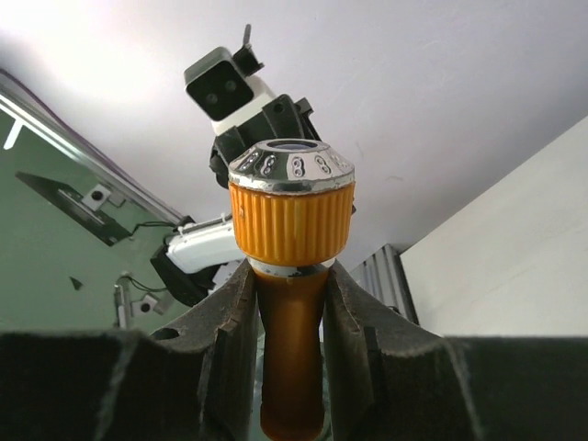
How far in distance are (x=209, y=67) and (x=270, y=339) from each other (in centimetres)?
21.9

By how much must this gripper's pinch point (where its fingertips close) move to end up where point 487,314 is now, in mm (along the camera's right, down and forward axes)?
(276, 119, 364)

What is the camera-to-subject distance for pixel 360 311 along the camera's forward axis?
8.8 centimetres

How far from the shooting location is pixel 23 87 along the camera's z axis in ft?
2.40

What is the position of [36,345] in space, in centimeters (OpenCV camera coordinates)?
(-2.5, 1.2, 3.4)

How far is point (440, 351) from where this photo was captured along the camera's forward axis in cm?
3.9

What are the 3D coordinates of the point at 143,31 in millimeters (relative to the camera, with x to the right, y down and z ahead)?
(-283, -348, 657)

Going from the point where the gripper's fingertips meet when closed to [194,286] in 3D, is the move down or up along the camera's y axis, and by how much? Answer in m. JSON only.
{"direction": "down", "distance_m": 0.082}

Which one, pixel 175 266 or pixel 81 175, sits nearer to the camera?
pixel 175 266

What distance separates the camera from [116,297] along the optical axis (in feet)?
2.42

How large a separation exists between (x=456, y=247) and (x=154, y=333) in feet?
2.17

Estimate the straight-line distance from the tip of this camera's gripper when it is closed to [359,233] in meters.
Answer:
0.71

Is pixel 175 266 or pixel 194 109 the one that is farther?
pixel 194 109

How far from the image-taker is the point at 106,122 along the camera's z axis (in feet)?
2.48

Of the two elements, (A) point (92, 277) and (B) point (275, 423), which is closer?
(B) point (275, 423)

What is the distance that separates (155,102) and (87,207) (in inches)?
10.90

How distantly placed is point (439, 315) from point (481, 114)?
0.39 metres

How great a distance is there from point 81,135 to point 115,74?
0.17m

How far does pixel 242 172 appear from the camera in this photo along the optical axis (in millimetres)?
98

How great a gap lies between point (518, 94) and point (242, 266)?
0.73 metres

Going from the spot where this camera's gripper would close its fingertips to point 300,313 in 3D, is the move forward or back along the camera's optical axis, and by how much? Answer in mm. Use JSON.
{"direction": "back", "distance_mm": 39}

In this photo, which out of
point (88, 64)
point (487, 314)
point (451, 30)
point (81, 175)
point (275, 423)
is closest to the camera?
point (275, 423)

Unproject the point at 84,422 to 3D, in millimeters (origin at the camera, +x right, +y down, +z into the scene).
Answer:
(-18, 17, 30)

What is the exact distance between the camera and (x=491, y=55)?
0.63m

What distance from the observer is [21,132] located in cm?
76.4

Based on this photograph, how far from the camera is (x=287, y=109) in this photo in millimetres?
256

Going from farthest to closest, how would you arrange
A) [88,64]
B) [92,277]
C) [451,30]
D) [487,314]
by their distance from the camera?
[92,277] > [88,64] > [451,30] > [487,314]
